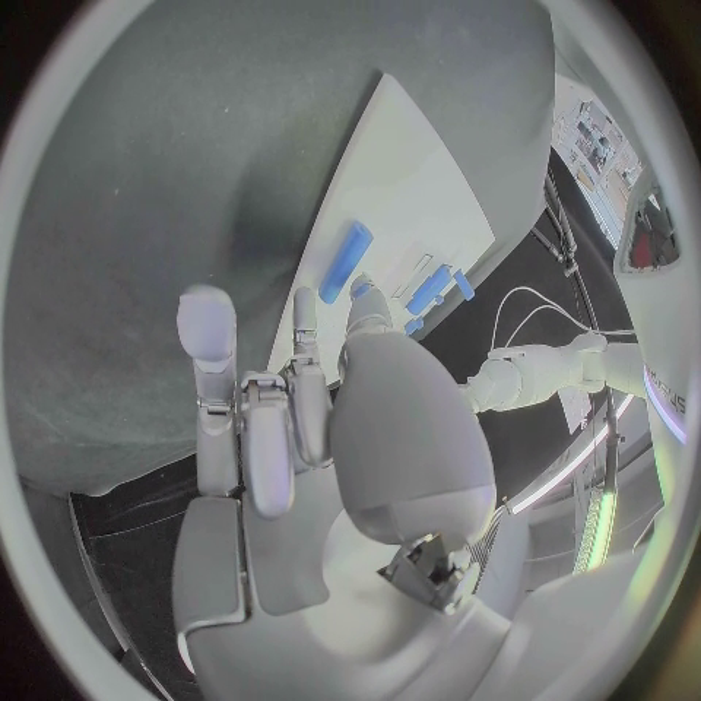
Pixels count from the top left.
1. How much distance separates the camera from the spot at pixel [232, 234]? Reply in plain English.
Approximately 7.8 centimeters.
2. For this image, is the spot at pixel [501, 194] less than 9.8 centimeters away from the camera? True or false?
False.
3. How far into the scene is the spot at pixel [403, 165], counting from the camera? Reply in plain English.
8.8 centimeters, roughly.
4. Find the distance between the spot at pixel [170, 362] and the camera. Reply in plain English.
Roughly 11.1 centimeters.
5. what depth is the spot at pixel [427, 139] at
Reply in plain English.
Its depth is about 7.7 centimeters.
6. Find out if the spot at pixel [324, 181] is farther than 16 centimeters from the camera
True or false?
False.
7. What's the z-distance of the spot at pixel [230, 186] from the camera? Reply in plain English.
6.0 centimeters.
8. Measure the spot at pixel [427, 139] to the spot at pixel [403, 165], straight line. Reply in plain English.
Around 1.8 centimeters, point to point.
